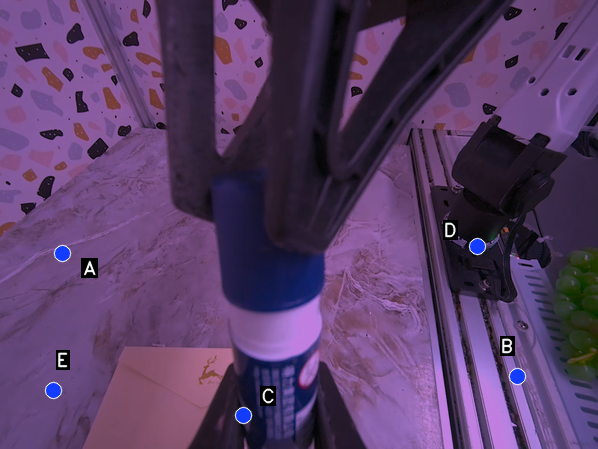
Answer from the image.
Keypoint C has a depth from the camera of 6.3 centimeters.
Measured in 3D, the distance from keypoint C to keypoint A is 48.9 centimeters.
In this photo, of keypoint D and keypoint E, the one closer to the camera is keypoint E.
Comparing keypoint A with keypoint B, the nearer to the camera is keypoint B.
